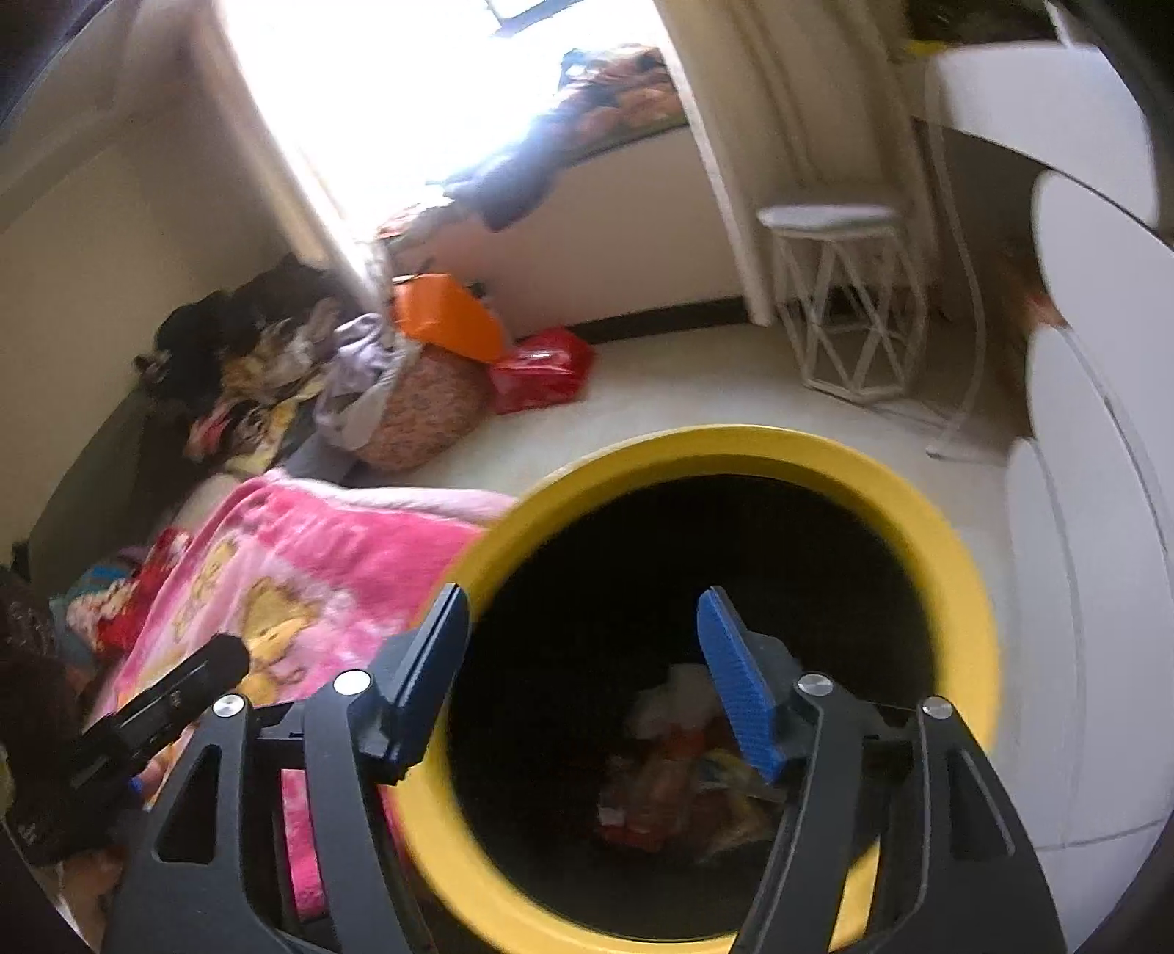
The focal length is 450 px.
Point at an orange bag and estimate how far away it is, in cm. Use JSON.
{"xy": [439, 315], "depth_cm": 135.8}
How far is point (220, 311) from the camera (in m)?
1.200
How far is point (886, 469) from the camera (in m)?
0.173
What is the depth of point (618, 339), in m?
1.548
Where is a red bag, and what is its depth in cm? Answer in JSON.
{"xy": [543, 366], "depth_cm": 141.3}
